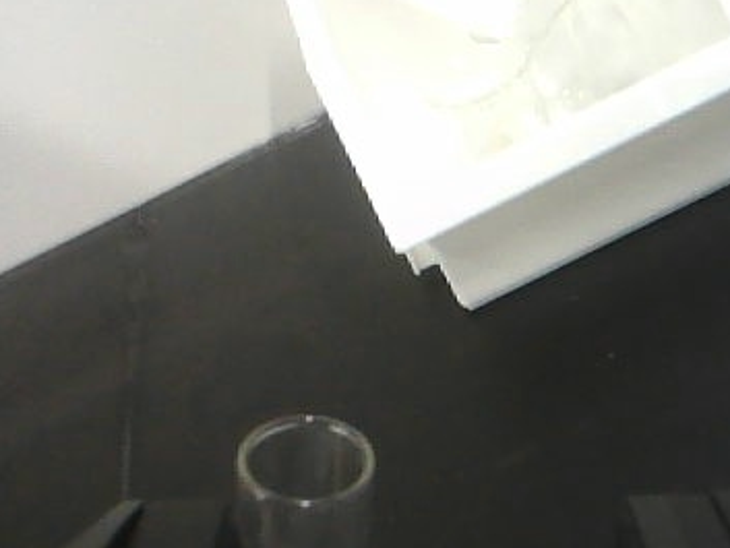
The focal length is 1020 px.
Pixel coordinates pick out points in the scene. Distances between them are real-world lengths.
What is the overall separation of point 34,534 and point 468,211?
0.739ft

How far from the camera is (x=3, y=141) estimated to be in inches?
24.51

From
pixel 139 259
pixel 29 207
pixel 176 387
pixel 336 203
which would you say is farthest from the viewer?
pixel 29 207

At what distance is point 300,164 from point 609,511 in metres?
0.340

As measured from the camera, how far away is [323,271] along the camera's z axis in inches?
19.25

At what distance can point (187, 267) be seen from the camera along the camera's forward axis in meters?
0.555

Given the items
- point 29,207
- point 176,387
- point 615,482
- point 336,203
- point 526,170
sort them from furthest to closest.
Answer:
point 29,207
point 336,203
point 176,387
point 526,170
point 615,482

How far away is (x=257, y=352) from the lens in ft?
1.510

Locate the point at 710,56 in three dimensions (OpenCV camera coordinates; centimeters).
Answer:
(12.0, -7.6, 35.5)

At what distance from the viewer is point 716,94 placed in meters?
0.355

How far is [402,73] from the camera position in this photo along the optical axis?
1.721 feet

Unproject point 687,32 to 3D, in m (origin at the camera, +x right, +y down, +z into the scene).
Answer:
(0.120, -0.091, 0.382)

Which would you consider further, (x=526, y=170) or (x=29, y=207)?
(x=29, y=207)

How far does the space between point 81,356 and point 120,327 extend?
2.4cm

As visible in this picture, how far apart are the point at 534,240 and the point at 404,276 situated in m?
0.078

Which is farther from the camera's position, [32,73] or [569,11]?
[32,73]

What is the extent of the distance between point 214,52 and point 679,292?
34.9 cm

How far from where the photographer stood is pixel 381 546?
13.17 inches

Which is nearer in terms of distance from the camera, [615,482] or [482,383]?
[615,482]

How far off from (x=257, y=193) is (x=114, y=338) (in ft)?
0.393

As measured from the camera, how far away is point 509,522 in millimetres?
318

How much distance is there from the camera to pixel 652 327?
357 millimetres

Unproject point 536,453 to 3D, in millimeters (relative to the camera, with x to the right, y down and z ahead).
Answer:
(56, 60, 335)
